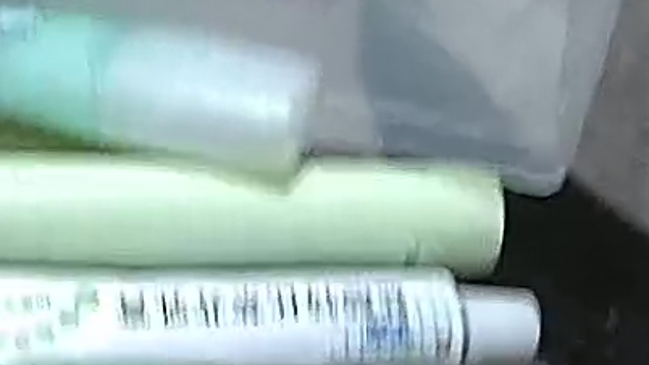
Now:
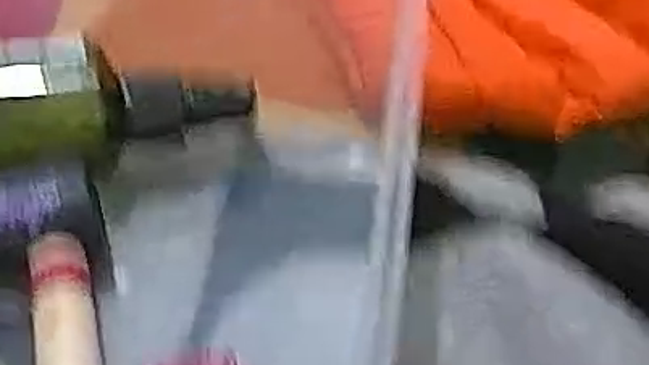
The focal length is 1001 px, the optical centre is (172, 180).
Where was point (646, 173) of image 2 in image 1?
out of view
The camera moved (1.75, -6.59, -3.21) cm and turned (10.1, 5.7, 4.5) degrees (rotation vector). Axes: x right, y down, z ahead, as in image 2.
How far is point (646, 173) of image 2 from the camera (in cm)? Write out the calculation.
In image 1: out of view, so can't triangulate
Depth ≈ 46.4 cm
